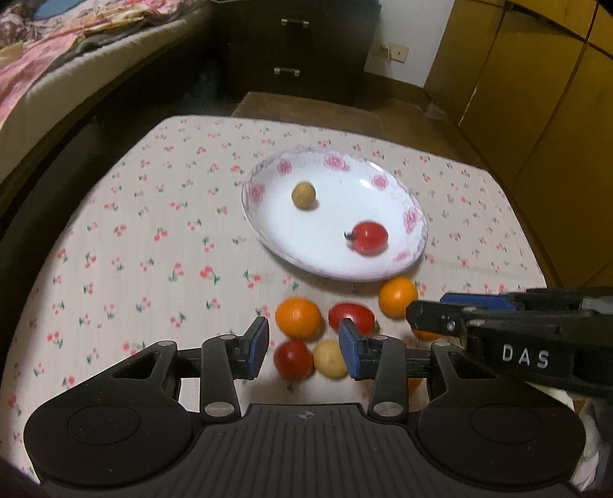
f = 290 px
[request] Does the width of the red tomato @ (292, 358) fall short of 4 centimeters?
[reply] yes
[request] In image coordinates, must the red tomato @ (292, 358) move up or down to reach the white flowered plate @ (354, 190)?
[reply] up
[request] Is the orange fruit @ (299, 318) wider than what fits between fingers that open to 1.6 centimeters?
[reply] yes
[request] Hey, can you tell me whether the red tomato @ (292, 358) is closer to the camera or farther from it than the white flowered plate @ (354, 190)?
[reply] closer
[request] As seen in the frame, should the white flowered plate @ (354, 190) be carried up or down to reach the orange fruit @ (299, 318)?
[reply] down
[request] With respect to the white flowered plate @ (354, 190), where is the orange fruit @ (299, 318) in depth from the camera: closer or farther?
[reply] closer
